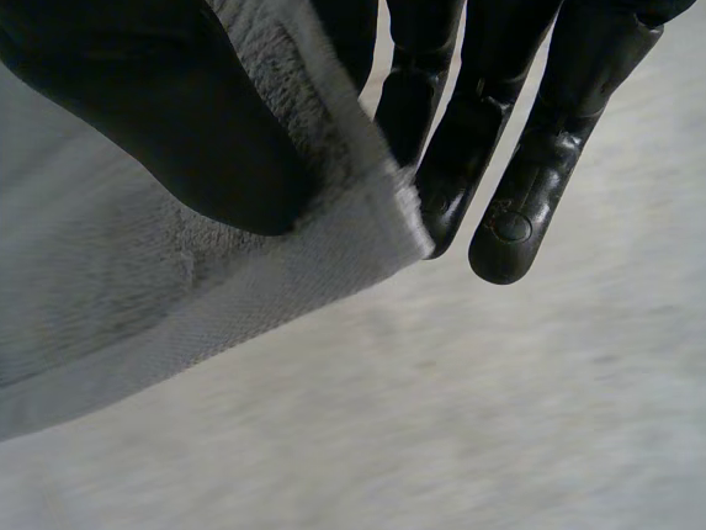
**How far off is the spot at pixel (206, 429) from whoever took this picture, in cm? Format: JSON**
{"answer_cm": 54.5}

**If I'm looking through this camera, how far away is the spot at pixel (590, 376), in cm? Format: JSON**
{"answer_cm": 66.1}

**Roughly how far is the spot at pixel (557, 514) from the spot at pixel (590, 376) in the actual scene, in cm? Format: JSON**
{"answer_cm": 18.6}

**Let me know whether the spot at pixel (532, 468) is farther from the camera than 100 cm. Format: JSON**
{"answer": false}

